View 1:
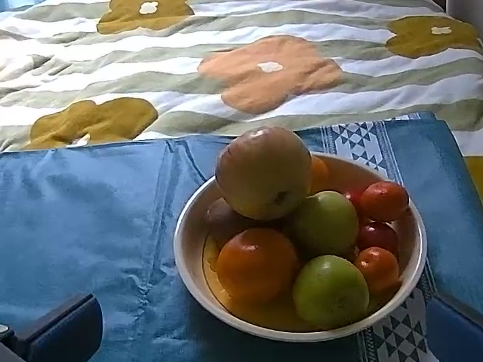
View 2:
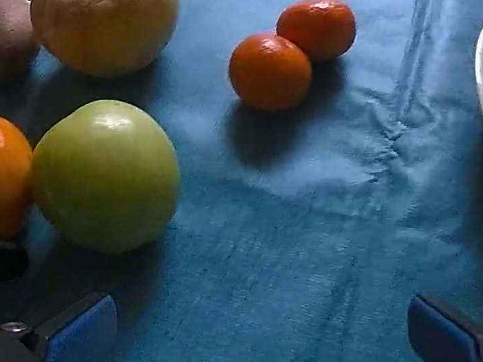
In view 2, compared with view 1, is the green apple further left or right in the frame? left
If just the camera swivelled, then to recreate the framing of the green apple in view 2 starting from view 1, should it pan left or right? right
